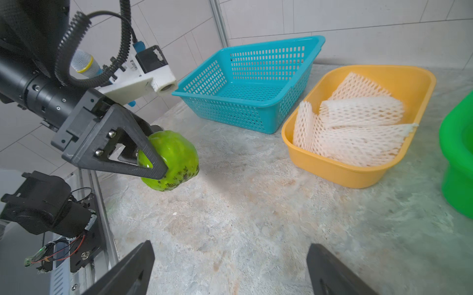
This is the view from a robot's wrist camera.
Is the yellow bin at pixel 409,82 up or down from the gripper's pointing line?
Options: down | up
up
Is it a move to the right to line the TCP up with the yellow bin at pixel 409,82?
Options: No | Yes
Yes
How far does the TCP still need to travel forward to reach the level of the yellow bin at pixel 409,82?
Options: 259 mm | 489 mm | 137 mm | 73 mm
259 mm
